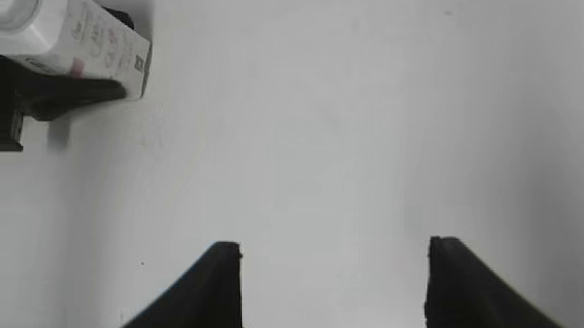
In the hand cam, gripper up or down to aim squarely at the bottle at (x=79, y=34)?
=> Go up to aim at the bottle at (x=79, y=34).
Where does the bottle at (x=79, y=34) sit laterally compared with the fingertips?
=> 16.7 centimetres to the left, more or less.
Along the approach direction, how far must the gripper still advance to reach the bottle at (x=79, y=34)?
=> About 26.3 centimetres.
